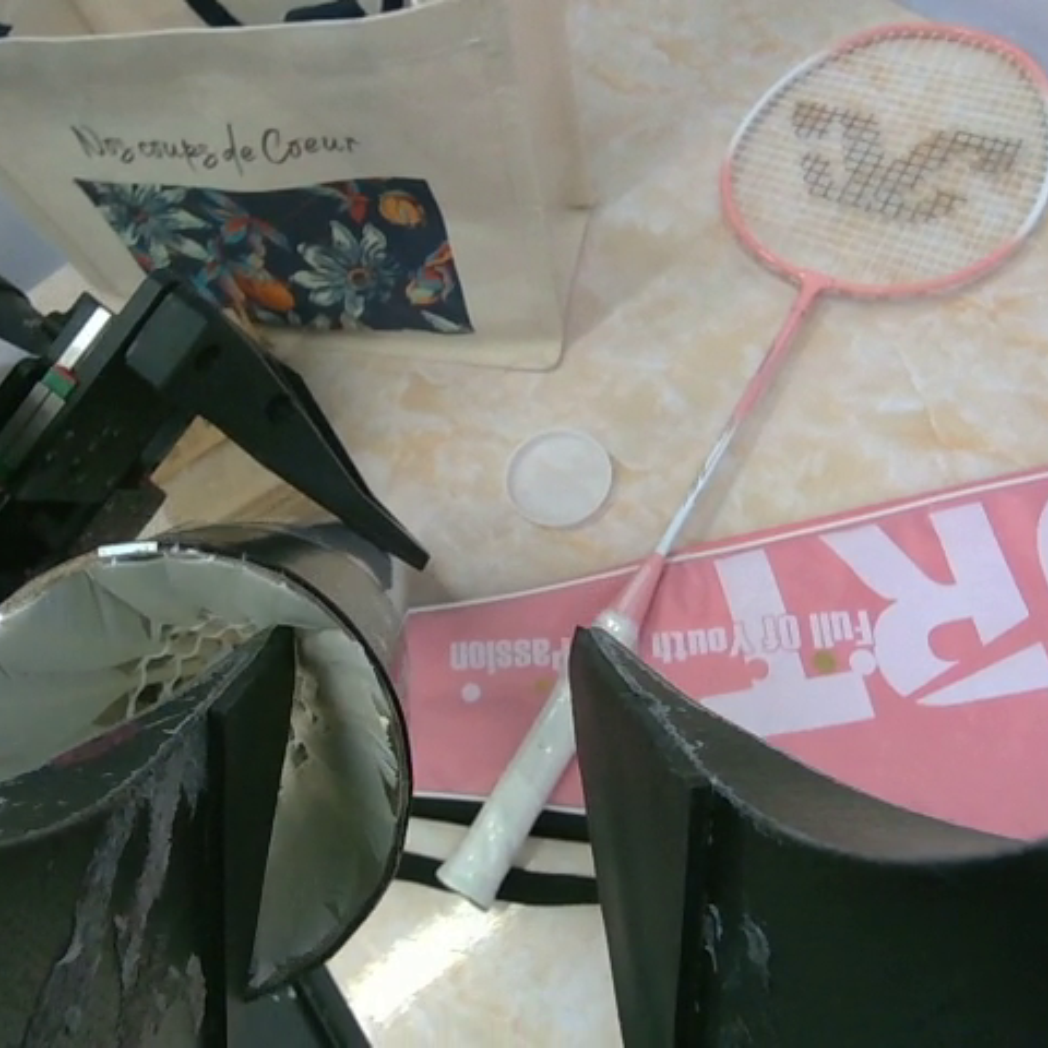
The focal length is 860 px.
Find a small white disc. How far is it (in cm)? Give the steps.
Location: (560, 477)
Endpoints: (507, 479), (612, 479)
Size in pixels = 612 - 507 = 105 px
Physical size ~ 6.5 cm
Depth = focal length * physical size / size in pixels = 860 * 6.5 / 105 = 53.2 cm
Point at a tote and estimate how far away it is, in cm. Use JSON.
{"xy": [300, 199], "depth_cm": 47.6}
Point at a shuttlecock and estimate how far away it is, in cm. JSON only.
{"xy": [191, 649], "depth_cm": 12.6}
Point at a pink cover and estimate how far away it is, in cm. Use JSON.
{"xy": [891, 634], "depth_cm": 43.8}
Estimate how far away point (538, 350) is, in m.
0.564
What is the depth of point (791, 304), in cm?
54.3
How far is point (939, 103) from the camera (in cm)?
57.4
